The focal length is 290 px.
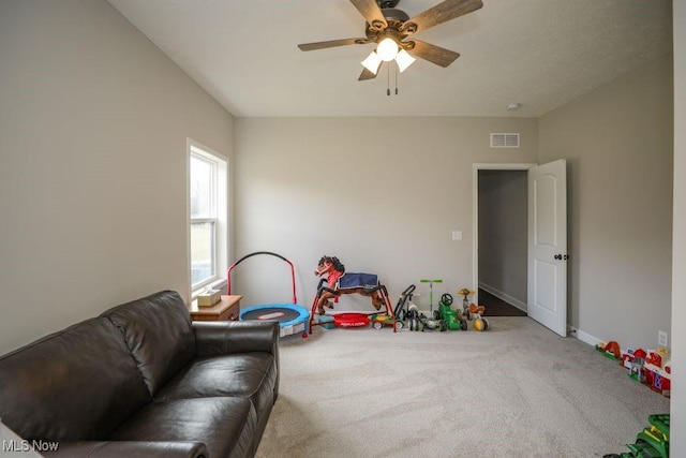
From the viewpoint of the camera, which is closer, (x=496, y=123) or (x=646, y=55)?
(x=646, y=55)

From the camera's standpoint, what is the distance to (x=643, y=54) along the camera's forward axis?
8.24 ft

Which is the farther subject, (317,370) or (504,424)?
(317,370)

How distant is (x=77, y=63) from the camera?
66.4 inches

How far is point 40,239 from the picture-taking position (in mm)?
1484

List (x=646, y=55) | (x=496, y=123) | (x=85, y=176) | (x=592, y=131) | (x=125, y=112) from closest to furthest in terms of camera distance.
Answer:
1. (x=85, y=176)
2. (x=125, y=112)
3. (x=646, y=55)
4. (x=592, y=131)
5. (x=496, y=123)

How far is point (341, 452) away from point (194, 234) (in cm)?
270

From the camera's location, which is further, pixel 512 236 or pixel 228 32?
pixel 512 236

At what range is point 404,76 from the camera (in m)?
2.94

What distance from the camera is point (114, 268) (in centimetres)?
197

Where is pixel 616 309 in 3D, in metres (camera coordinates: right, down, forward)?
(2.75, 0.81, 2.96)

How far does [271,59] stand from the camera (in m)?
2.62

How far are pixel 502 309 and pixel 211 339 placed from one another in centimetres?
416

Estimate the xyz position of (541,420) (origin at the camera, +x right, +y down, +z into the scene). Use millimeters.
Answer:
(1372, 1324, 2033)

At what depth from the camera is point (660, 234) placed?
8.43 ft

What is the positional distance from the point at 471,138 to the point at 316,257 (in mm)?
2735

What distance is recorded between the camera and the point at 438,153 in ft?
13.6

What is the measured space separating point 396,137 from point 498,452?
353 cm

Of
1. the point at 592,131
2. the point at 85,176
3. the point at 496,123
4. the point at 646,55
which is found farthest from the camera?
the point at 496,123

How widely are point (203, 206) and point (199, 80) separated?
143 centimetres

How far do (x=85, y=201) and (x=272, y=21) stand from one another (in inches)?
67.3

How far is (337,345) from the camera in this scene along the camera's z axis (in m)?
3.26

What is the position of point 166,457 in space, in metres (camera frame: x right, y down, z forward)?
(-0.59, 0.76, 0.98)
